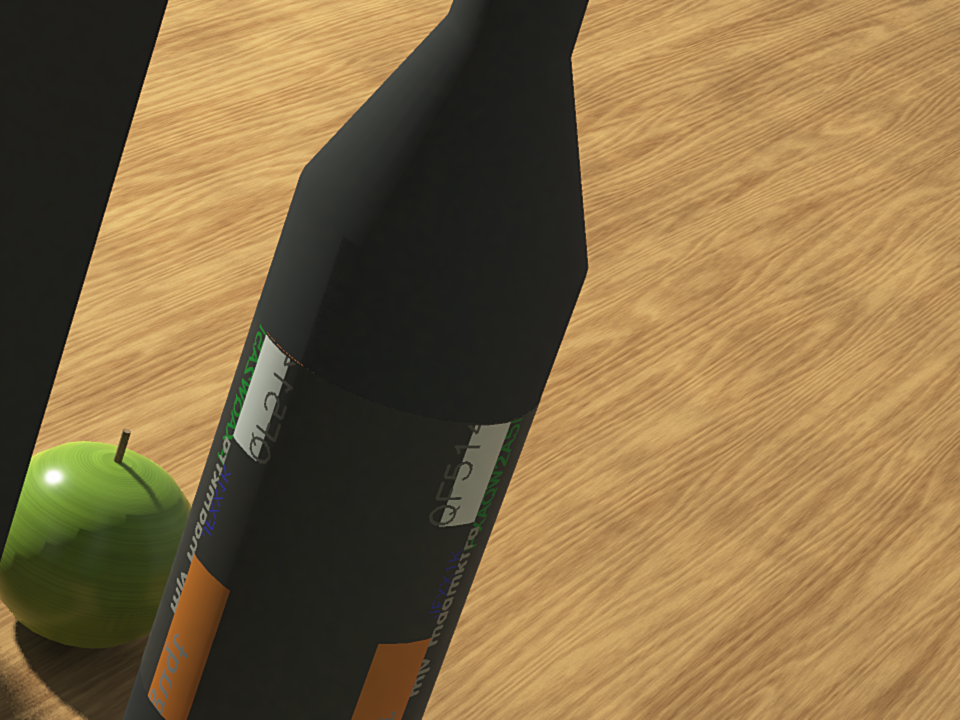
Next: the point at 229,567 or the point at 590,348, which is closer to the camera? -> the point at 229,567
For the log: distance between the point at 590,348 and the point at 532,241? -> 475 mm
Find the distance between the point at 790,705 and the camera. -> 1014 mm
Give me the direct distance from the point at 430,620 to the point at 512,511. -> 281 mm
